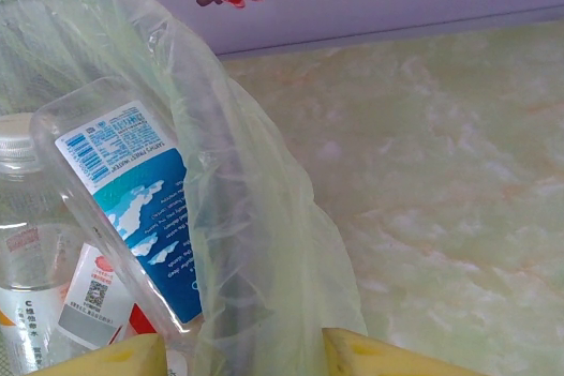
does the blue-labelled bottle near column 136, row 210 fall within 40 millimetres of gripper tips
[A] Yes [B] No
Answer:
B
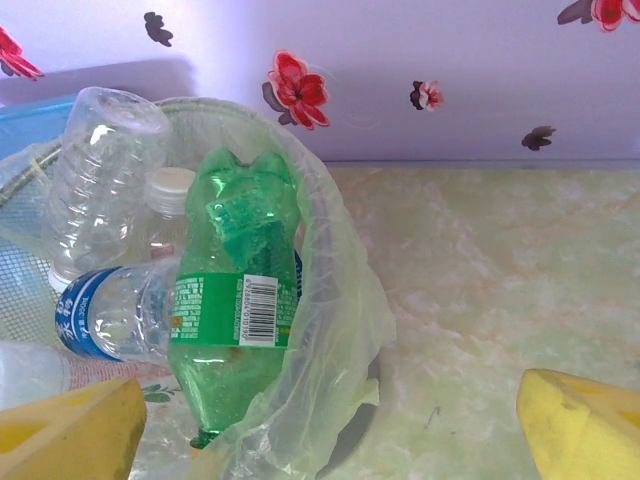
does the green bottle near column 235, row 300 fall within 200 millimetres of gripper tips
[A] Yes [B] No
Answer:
A
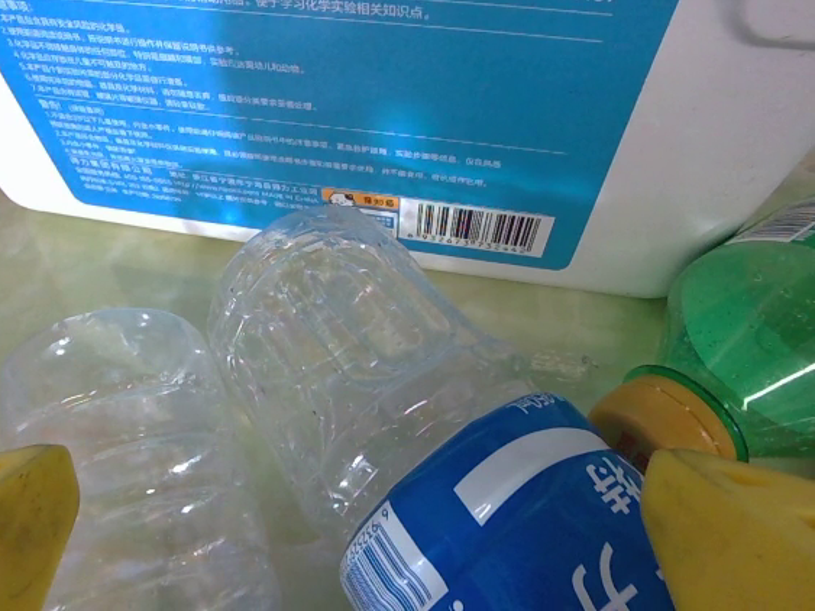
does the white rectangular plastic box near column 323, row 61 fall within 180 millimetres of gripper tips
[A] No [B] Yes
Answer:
B
